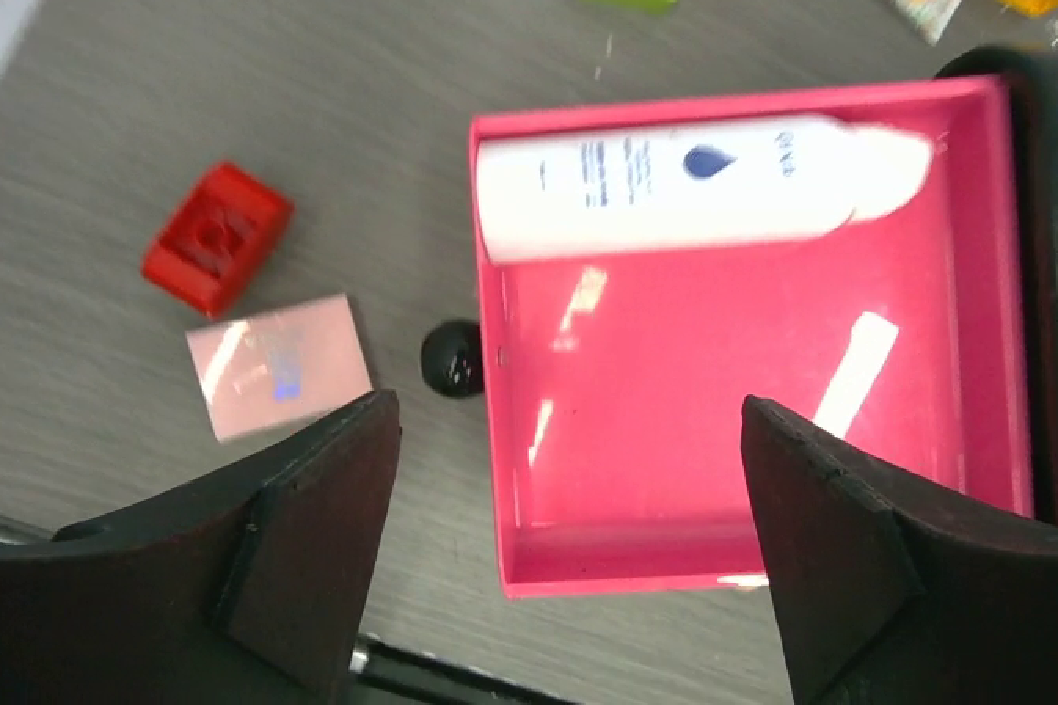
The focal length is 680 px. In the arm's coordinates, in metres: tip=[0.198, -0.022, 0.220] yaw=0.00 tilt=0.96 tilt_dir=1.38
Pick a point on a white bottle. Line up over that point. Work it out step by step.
White bottle: pixel (752, 179)
Spot straight below the gripper: (504, 398)
Error right in the picture ≈ 0.075 m
Error up in the picture ≈ 0.072 m
Picture right, in the arm's axes = (cos(yaw), sin(yaw)) = (cos(0.00), sin(0.00)) = (1.000, 0.000)
Picture up, in the arm's axes = (-sin(yaw), cos(yaw)) = (0.000, 1.000)
Move = error right * picture right + error up * picture up = 0.075 * (1.000, 0.000) + 0.072 * (0.000, 1.000) = (0.075, 0.072) m
New position = tip + move = (0.198, -0.022) + (0.075, 0.072) = (0.273, 0.050) m
Distance to move = sqrt(0.075^2 + 0.072^2) = 0.104 m
Lined up before the move (within 0.02 m)? 0.104 >= 0.02, so no
